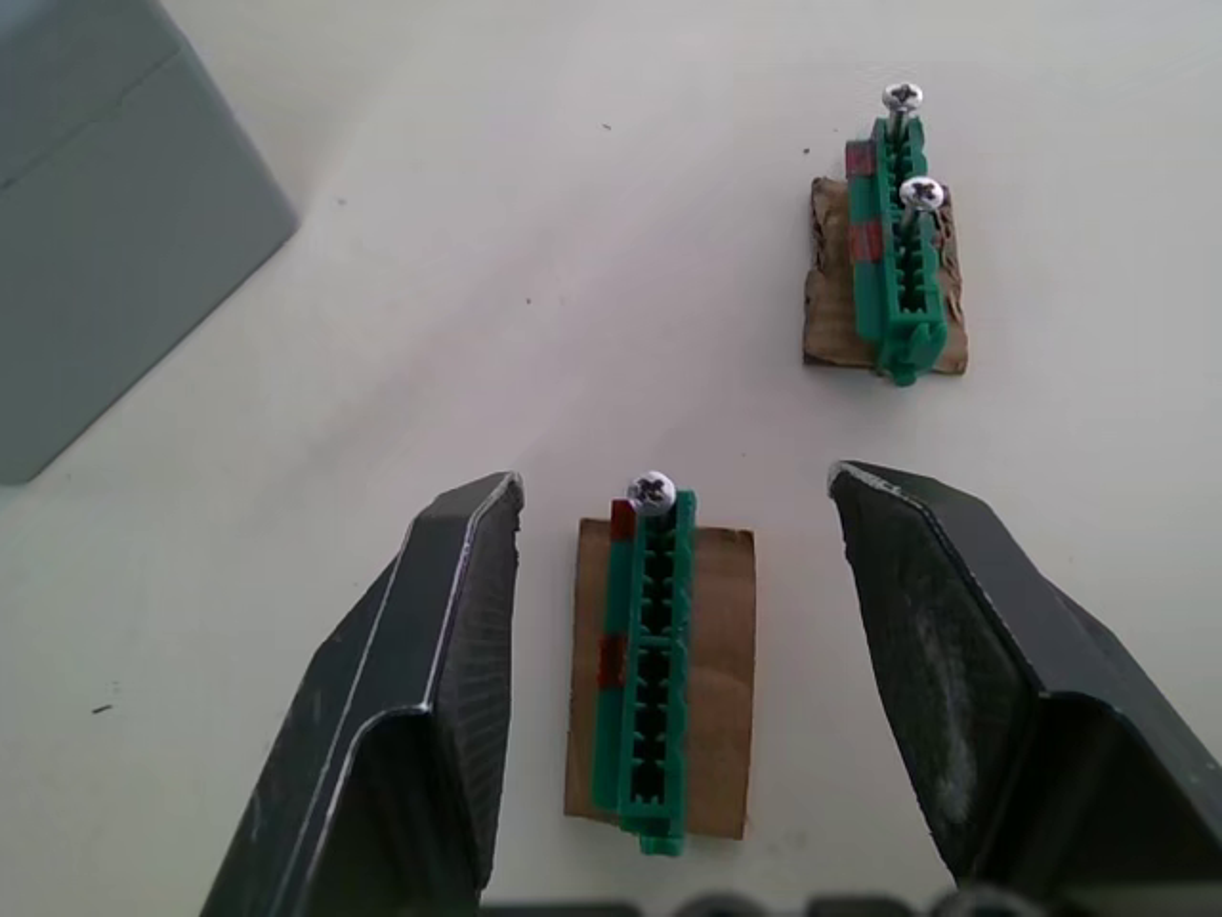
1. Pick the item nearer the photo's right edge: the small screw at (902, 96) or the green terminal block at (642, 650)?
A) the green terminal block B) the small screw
B) the small screw
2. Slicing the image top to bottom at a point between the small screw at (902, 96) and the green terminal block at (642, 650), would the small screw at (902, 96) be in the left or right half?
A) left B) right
B) right
